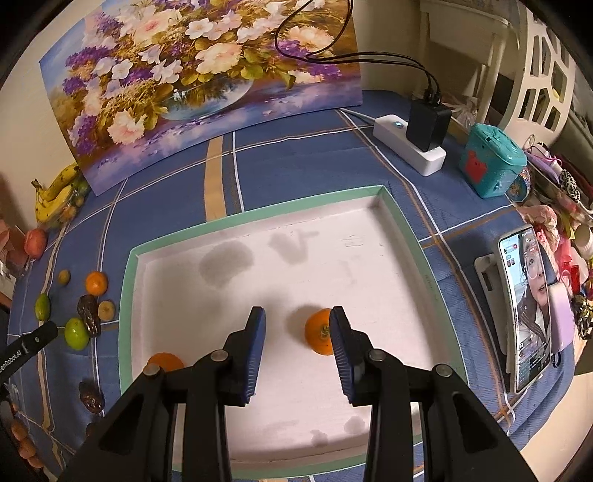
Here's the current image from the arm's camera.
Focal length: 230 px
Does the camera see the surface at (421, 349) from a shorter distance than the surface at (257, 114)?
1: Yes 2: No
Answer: 1
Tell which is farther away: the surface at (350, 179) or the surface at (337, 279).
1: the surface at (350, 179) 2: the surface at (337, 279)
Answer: 1
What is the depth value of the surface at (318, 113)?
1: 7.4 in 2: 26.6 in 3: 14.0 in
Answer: 3
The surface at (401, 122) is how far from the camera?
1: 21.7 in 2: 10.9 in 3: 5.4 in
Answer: 2
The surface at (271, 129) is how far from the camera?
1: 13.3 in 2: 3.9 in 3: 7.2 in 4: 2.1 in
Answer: 1
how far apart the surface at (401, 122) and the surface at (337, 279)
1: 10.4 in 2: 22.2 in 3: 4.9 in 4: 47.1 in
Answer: 1
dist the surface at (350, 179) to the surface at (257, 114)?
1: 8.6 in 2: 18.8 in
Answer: 1
